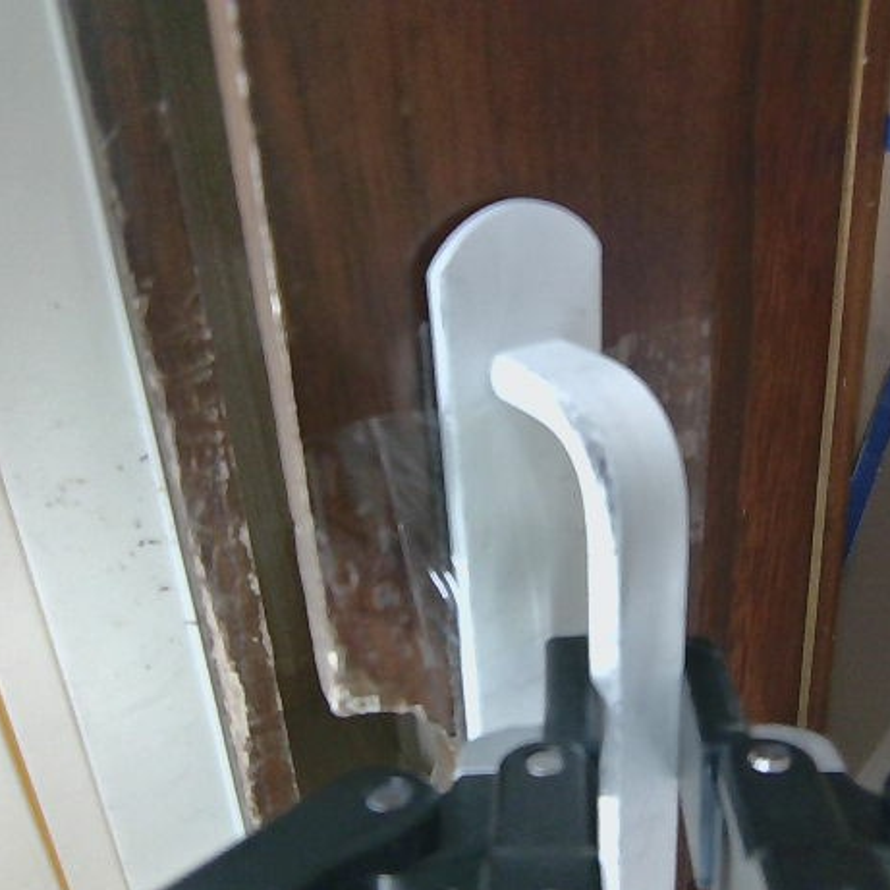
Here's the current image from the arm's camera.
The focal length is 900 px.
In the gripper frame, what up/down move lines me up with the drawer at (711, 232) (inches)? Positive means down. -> -3.1
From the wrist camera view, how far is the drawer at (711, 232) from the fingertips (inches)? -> 3.9
